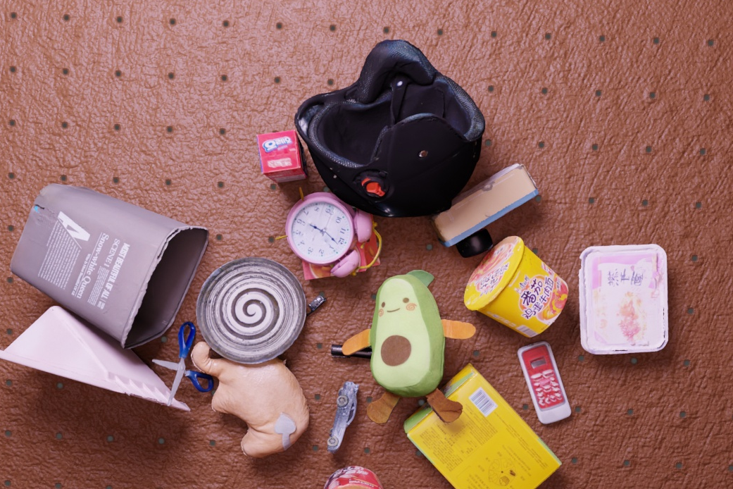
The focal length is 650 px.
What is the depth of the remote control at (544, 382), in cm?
108.3
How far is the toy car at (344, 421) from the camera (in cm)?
107.4
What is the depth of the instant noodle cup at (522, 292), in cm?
102.3
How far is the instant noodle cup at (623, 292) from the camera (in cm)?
105.3
